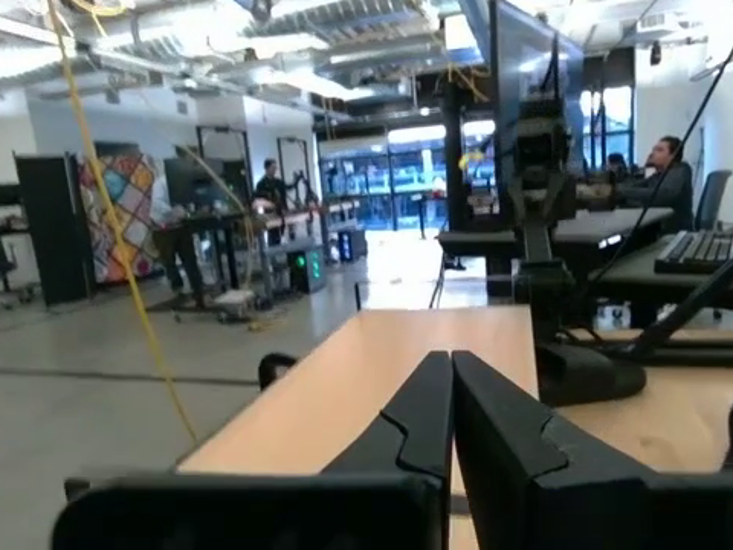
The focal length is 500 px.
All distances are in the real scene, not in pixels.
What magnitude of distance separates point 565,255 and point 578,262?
0.030 meters

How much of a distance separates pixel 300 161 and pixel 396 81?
1.325 m

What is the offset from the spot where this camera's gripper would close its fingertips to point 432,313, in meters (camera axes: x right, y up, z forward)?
(0.056, -0.022, 0.429)

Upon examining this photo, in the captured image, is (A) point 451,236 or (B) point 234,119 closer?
(A) point 451,236

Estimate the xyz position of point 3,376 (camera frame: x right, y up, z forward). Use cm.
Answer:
(-253.0, -71.2, 359.8)

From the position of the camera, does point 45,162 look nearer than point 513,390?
No

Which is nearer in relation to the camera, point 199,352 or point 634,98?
point 199,352

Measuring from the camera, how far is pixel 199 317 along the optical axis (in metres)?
4.683

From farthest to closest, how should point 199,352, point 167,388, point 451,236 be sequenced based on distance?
point 199,352 > point 167,388 > point 451,236

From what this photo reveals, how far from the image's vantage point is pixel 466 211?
4.410 ft

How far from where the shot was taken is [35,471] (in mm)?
2287

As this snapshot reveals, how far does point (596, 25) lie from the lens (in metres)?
4.480

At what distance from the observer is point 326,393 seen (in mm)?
360

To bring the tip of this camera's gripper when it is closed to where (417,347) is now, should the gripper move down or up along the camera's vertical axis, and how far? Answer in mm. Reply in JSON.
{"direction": "down", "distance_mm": 44}

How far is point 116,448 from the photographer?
2419 millimetres

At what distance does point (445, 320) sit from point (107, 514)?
0.482 metres

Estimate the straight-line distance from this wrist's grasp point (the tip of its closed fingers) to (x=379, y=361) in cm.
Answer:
30.8

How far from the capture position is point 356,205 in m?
5.107

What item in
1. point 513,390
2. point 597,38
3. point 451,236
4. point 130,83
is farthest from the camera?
point 130,83

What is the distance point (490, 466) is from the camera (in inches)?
2.83

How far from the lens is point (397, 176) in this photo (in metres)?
5.125

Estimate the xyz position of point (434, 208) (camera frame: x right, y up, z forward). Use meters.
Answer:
(0.702, 0.677, 5.039)

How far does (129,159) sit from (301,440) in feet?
18.837

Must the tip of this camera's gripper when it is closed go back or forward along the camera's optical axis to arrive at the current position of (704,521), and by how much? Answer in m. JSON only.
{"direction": "back", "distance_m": 0.075}

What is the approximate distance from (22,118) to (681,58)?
6.728 m

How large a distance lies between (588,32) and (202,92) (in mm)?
3997

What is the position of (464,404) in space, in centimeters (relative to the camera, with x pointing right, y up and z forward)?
(1.7, -2.2, 8.5)
